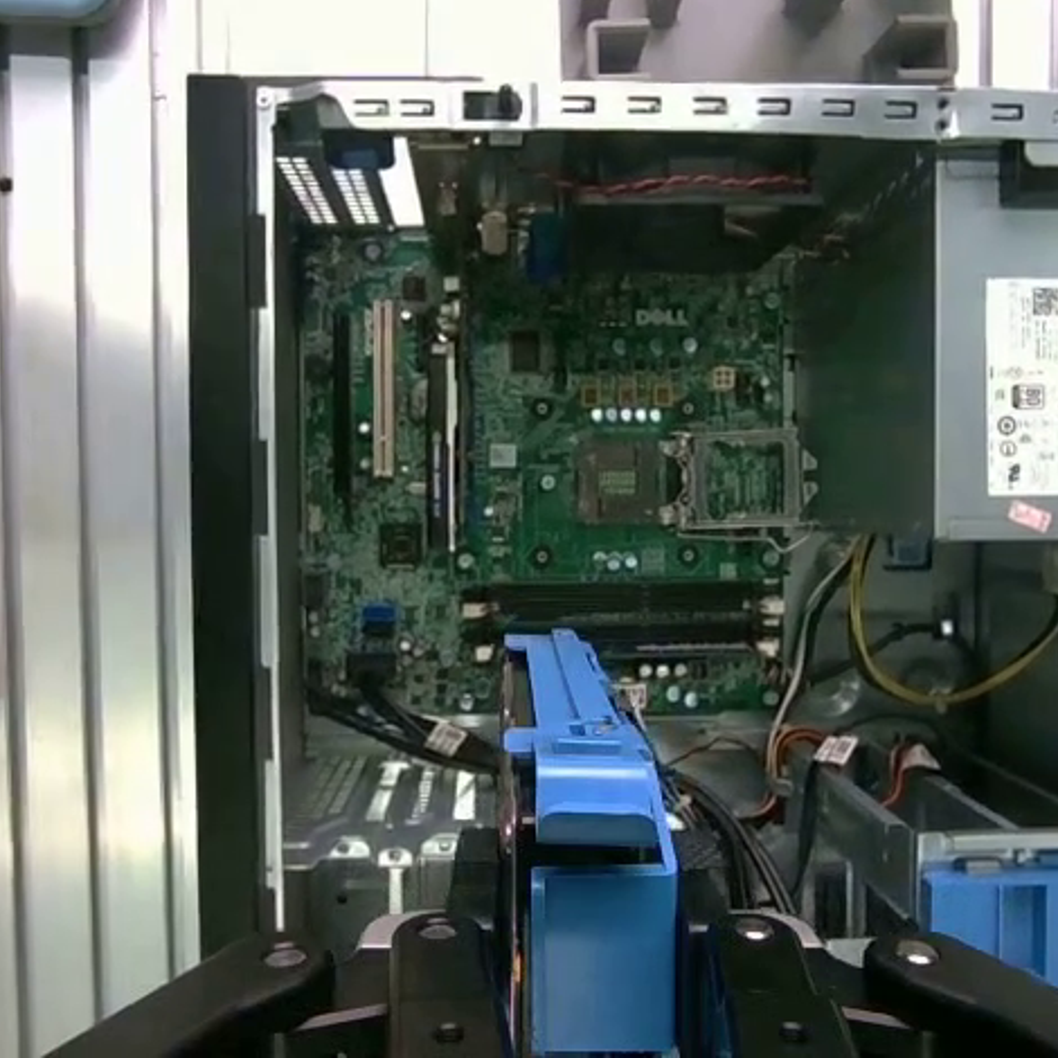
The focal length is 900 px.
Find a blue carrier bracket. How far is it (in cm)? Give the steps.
Location: (604, 899)
Edges: (539, 848), (669, 836)
Size in pixels = sqrt((669 - 539)^2 + (848 - 836)^2) = 131 px
Actual size: about 2.0 cm
Distance from the camera = focal length * actual size / size in pixels = 900 * 2.0 / 131 = 13.7 cm
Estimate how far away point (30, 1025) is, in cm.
46.8
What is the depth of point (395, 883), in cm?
31.6
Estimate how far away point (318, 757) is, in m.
0.45
